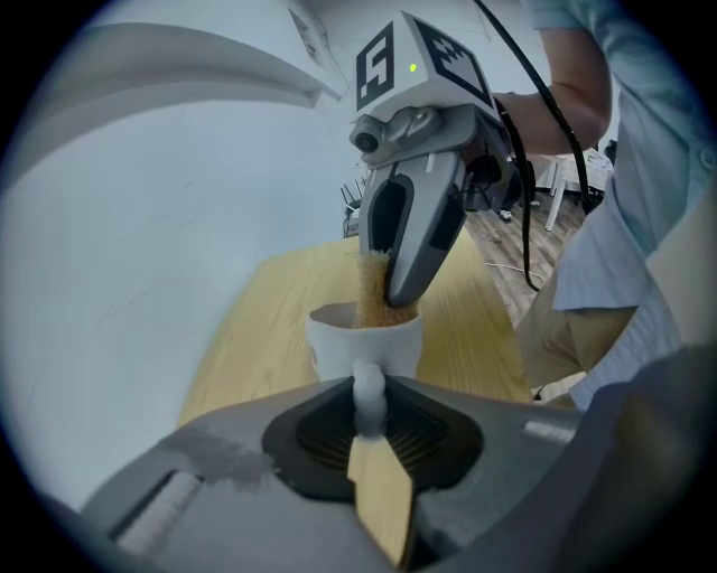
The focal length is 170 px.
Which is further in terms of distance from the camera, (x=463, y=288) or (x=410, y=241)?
(x=463, y=288)

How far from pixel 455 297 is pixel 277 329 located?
315mm

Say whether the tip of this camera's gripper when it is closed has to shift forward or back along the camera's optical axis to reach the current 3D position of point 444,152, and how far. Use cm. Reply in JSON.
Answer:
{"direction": "back", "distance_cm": 3.5}

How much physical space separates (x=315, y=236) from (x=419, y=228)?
0.906 metres

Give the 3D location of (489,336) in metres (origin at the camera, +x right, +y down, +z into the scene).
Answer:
(0.169, 0.063, 0.190)

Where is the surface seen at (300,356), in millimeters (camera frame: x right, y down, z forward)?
(-94, 104, 240)

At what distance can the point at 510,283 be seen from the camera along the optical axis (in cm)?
103.4

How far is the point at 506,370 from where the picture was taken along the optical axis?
0.153 m

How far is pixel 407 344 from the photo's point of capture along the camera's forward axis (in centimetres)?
11.3

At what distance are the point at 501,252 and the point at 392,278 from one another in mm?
1706

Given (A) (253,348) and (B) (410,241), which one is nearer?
(B) (410,241)

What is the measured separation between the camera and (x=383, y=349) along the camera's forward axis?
0.354 feet

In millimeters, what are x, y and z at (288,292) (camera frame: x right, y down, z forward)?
(-164, 9, 357)

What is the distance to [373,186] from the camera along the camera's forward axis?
5.03 inches

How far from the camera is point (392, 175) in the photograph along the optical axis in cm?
10.9

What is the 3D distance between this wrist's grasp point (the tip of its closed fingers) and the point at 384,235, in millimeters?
101

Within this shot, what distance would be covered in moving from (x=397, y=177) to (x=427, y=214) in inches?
1.75

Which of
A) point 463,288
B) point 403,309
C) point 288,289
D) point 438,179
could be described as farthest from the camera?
point 288,289

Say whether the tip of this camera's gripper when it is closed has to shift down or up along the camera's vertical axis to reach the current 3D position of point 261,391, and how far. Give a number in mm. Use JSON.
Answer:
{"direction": "down", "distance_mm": 105}

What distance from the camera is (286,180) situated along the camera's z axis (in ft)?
2.202

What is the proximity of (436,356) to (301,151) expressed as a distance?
3.772 ft

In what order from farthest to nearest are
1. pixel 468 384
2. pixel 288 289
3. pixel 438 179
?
pixel 288 289
pixel 468 384
pixel 438 179

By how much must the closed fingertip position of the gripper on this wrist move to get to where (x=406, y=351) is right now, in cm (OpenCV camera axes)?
(2.3, -0.9, 0.3)

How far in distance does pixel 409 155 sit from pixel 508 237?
1936 millimetres

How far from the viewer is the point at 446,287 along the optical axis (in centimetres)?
26.6

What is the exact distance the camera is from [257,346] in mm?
275

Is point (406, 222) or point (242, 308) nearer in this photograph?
point (406, 222)
